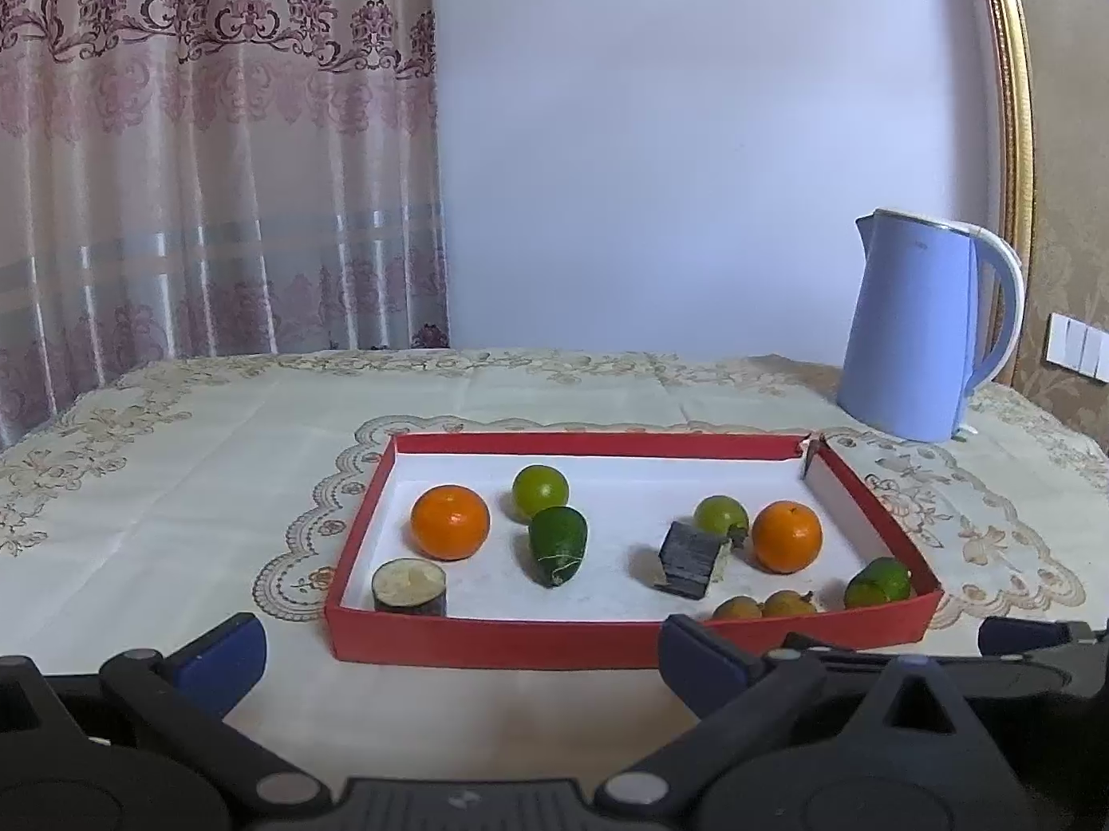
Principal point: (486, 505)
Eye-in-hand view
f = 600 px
**Question:** I need the 3D location of the light blue electric kettle in the camera's coordinate frame (x forward, y right, z down). What is it in mm?
**Answer:** 458, 437, -103

